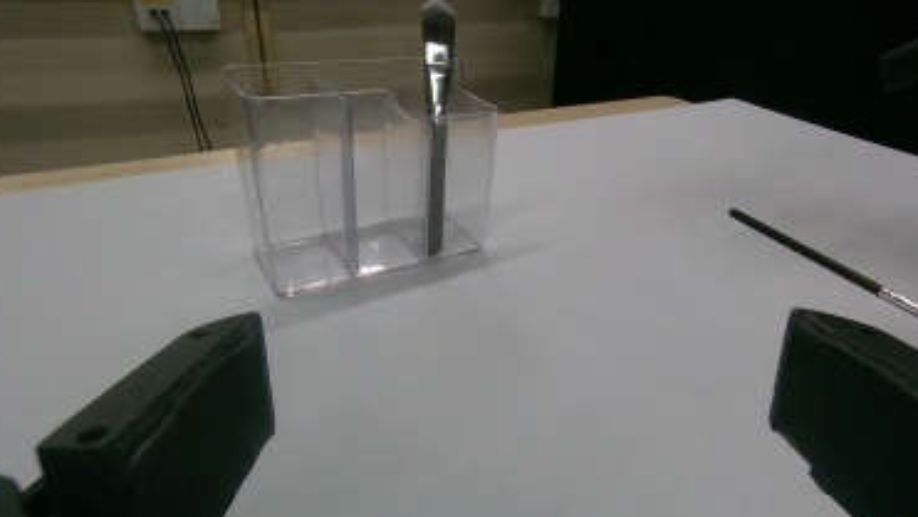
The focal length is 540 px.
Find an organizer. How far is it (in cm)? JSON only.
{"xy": [335, 147], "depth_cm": 24.5}
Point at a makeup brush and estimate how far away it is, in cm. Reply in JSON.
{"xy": [436, 80], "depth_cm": 30.2}
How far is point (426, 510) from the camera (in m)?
0.184
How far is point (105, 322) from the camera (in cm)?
25.2
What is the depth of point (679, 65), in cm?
134.4
